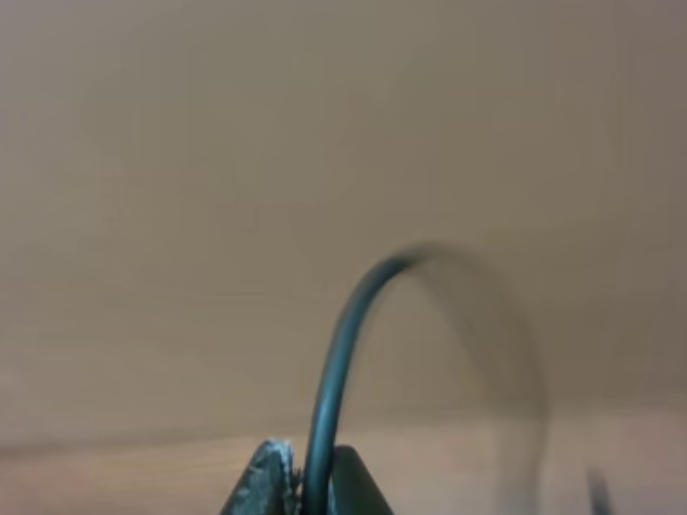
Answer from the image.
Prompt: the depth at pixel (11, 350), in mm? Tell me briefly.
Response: Pixel (11, 350) lies at roughly 518 millimetres from the camera.

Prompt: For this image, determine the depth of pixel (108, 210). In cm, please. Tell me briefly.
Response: Relative to the camera, pixel (108, 210) sits at a depth of 41.0 centimetres.

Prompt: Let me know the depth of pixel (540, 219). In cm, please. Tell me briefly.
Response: Along the camera's viewing axis, pixel (540, 219) is 39.8 centimetres out.

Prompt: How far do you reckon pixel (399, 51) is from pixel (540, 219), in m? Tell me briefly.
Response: The estimated distance from pixel (540, 219) to pixel (399, 51) is 0.153 metres.

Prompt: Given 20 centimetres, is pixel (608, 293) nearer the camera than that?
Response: no

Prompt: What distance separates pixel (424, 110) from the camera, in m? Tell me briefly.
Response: From where the picture was taken, pixel (424, 110) is about 0.349 metres away.

